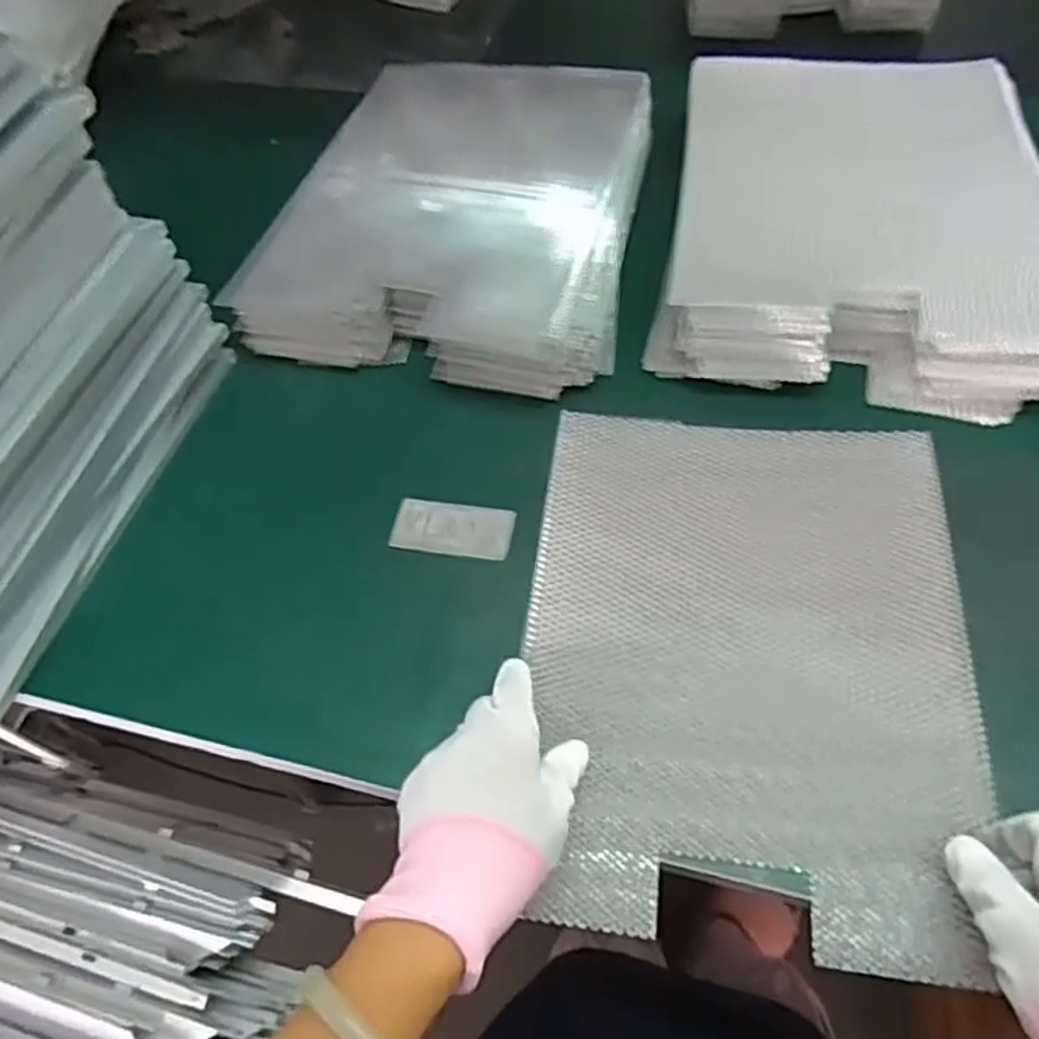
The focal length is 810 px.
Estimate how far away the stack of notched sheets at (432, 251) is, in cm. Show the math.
Endpoints: (216, 298), (617, 298)
Actual span: about 33.7 cm
Span in the image = 617 - 216 = 401 px
Distance from the camera = focal length * actual span / span in the image = 810 * 33.7 / 401 = 68.1 cm
